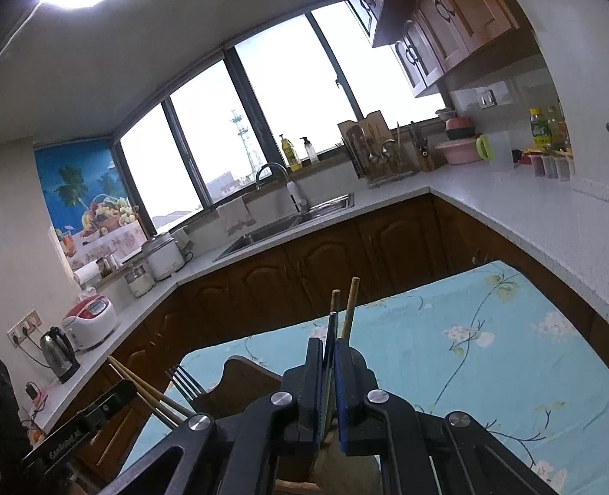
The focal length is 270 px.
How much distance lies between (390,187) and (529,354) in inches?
44.12

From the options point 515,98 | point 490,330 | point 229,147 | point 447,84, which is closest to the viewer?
point 490,330

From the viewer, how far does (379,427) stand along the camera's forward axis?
0.207 feet

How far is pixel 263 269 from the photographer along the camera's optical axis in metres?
1.27

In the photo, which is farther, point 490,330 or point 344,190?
point 344,190

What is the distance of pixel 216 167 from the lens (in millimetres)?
1811

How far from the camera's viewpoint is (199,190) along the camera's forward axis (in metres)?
1.85

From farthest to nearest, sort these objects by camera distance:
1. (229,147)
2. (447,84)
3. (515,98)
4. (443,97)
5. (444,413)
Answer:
(229,147)
(443,97)
(447,84)
(515,98)
(444,413)

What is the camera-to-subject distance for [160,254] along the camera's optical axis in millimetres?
1562

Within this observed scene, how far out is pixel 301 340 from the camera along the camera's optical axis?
449 mm

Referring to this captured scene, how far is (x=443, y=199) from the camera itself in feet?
2.73

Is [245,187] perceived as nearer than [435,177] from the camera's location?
No

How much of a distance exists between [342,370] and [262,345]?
16.79 inches

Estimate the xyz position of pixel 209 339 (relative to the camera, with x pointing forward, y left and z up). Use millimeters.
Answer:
(1446, 574, -528)

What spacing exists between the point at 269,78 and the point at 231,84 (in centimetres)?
28.3

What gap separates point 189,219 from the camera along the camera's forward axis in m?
1.88

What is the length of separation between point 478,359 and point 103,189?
92.89 inches

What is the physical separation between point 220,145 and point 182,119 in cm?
43.1

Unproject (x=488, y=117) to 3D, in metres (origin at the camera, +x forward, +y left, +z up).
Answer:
(1.017, -0.920, 0.705)

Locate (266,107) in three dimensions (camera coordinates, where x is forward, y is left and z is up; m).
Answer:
(1.625, 0.265, 0.956)

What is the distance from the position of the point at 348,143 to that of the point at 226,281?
3.198 feet

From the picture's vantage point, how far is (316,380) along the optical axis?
0.288ft

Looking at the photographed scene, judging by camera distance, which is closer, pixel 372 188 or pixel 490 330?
pixel 490 330
